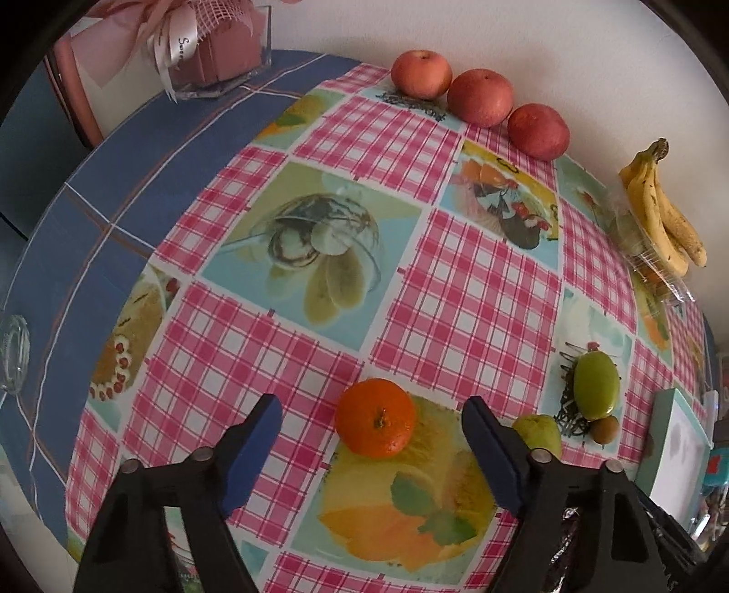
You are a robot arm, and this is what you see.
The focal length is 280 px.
### Packing a shelf left to right in the order shown in the photo, does the green fruit at <596, 387> go in before or after the tangerine at <376, 417>?
[A] before
[B] after
B

### To slide the green fruit at <596, 387> away from the centre of the photo, which side of it should you push on, right or left?
[A] left
[B] right
A

